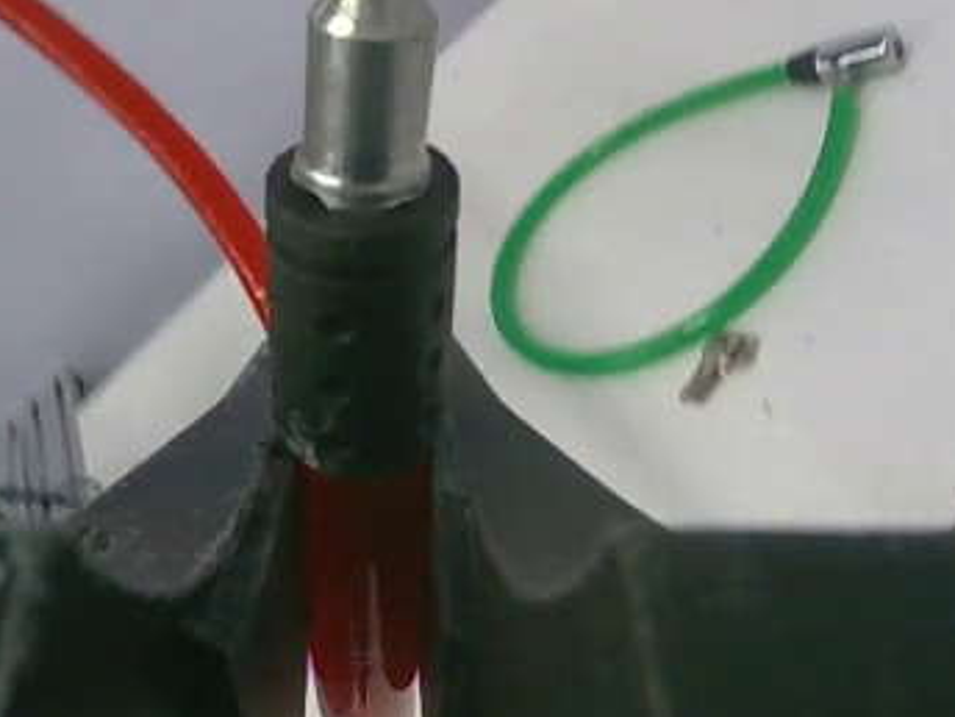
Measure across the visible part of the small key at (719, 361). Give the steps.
Real span ≈ 4.3 cm
Edge pixels: (681, 393), (751, 335)
Span in the image = √((751 - 681)² + (393 - 335)²) = 91 px
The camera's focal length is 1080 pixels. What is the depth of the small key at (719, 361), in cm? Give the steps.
Distance = focal length · real span / span in the image = 1080 · 4.3 / 91 = 51.0 cm
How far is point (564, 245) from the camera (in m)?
0.642
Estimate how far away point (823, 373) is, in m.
0.473
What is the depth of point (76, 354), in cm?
98.6
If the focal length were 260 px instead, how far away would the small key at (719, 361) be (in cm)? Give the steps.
Distance = focal length · real span / span in the image = 260 · 4.3 / 91 = 12.3 cm
